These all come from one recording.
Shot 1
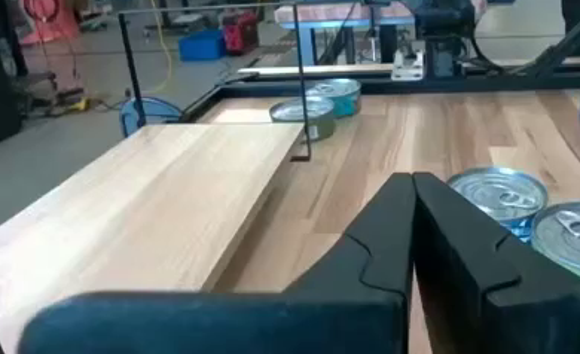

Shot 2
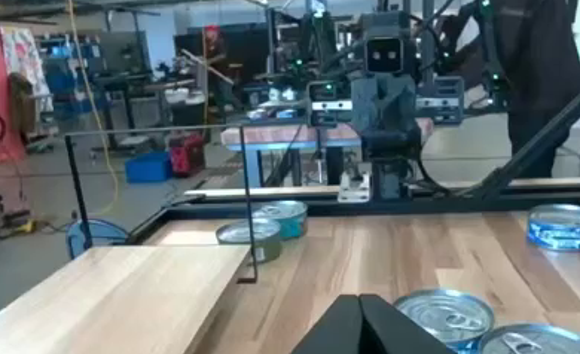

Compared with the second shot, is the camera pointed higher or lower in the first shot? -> lower
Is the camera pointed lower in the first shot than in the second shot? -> yes
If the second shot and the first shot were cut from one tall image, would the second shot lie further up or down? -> up
